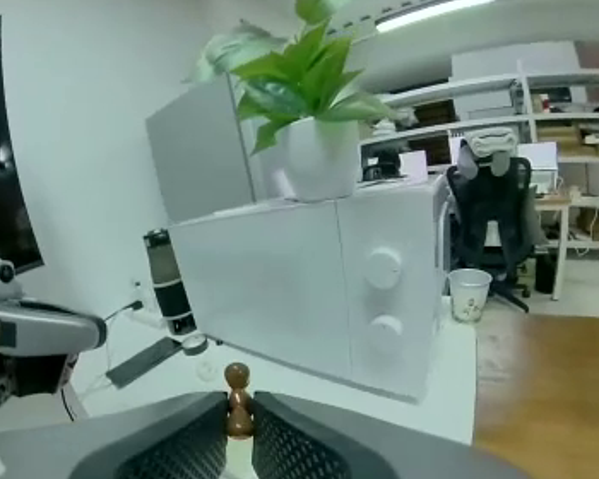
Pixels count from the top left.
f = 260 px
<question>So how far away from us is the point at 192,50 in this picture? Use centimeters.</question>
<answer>126cm</answer>
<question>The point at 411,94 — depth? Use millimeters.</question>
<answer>2983mm</answer>
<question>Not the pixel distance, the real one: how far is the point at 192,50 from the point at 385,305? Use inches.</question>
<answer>66in</answer>
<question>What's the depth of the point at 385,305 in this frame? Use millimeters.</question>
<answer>278mm</answer>
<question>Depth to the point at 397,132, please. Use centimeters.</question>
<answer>305cm</answer>
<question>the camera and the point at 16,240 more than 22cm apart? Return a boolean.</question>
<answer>true</answer>
